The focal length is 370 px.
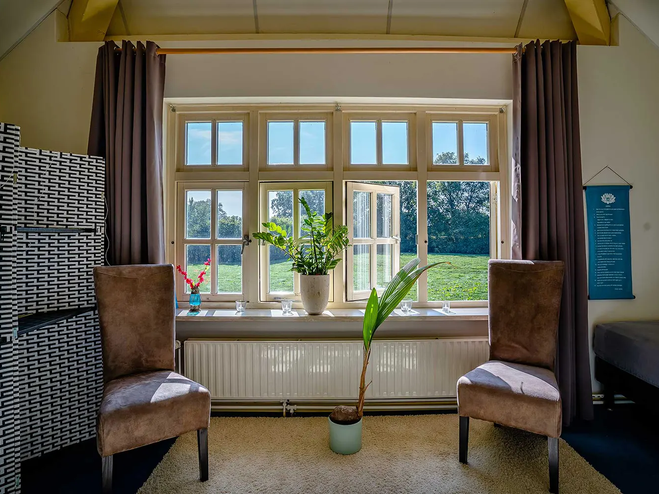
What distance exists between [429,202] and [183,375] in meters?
2.17

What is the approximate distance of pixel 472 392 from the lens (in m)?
1.87

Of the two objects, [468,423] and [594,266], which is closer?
[468,423]

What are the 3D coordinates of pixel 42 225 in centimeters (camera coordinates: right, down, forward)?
(-162, -12, 211)

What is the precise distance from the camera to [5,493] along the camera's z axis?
1.67 m

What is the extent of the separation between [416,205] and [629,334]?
1.60 m

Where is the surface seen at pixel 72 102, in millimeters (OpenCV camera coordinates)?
(-1757, -990, 2546)

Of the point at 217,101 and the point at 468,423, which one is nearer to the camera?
the point at 468,423

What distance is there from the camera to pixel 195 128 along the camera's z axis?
2.82 meters

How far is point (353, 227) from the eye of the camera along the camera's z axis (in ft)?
9.02

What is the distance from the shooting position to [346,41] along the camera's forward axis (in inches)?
100

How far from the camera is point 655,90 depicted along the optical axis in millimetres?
2543

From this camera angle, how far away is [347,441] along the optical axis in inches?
79.4

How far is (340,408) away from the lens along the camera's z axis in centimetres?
215

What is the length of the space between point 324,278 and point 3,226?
1649 millimetres

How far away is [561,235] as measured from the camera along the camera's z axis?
2375mm

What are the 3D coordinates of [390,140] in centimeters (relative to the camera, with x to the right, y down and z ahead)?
(47, -82, 280)

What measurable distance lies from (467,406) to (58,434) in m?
2.28

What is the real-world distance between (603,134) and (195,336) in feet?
10.5

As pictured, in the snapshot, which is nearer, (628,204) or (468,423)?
(468,423)

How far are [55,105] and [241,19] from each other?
1409 mm
